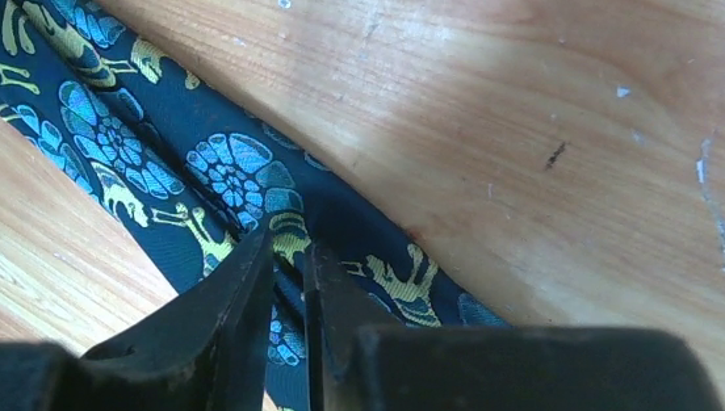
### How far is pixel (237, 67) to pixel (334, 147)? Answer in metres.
0.031 metres.

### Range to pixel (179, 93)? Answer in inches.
5.5 inches.

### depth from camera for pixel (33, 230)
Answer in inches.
8.5 inches.

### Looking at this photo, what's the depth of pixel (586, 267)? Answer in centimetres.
12.3 centimetres.

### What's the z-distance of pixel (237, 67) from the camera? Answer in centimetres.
13.3 centimetres.

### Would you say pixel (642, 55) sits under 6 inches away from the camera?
Yes.

